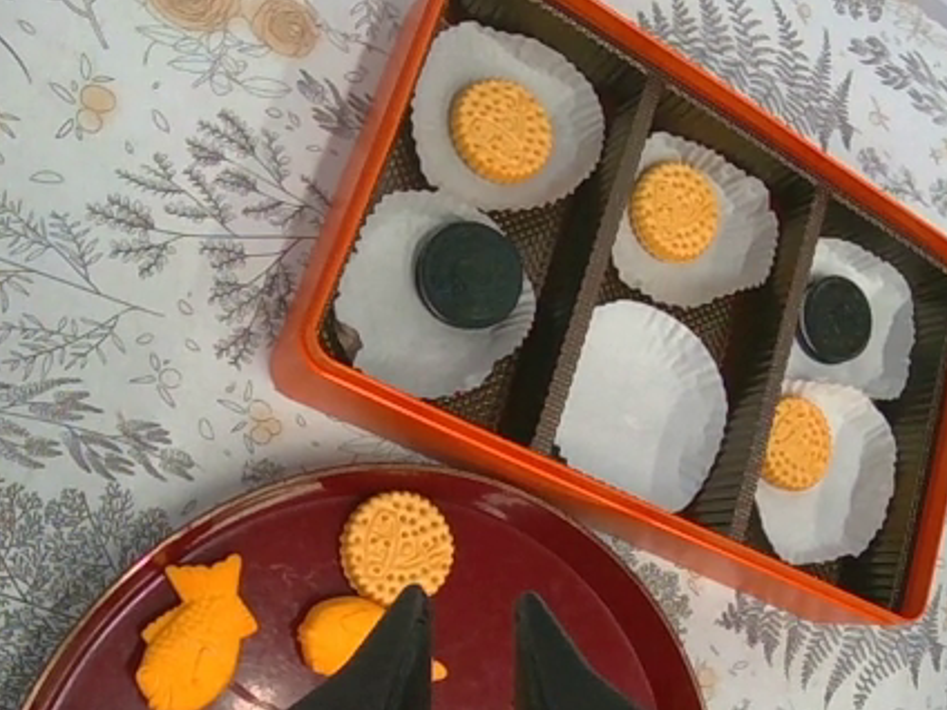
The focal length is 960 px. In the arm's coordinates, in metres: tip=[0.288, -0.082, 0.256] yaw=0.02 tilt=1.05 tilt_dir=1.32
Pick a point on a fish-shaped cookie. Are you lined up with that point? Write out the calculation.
Fish-shaped cookie: pixel (195, 635)
Where the gripper would land if it went straight down: (223, 605)
Offset right in the image ≈ -0.010 m
Offset up in the image ≈ -0.011 m
Image right, in the arm's axes = (cos(yaw), sin(yaw)) = (cos(0.02), sin(0.02)) = (1.000, 0.020)
Image up, in the arm's axes = (-sin(yaw), cos(yaw)) = (-0.020, 1.000)
Move = offset right · image right + offset up · image up = -0.010 · (1.000, 0.020) + (-0.011) · (-0.020, 1.000) = (-0.010, -0.011) m
Goal = tip + move = (0.288, -0.082) + (-0.010, -0.011) = (0.278, -0.093) m
Distance to move = √((-0.010)² + (-0.011)²) = 0.015 m
Lined up (within 0.02 m)? 0.015 < 0.02, so yes
